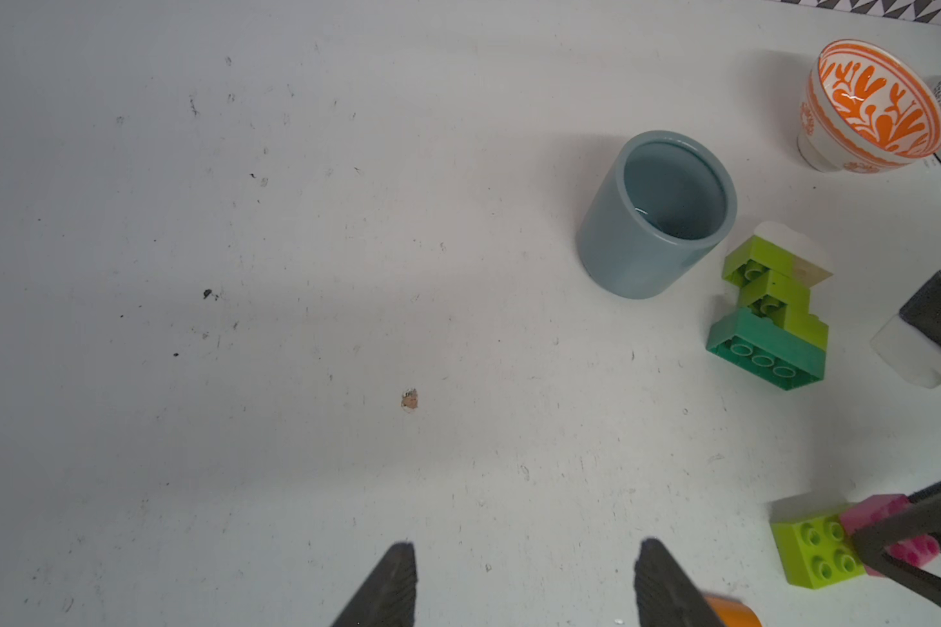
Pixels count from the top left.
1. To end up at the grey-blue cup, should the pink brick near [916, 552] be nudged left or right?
left
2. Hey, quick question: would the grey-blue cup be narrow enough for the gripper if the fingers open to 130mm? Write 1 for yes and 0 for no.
1
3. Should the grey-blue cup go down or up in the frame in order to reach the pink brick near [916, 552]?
down
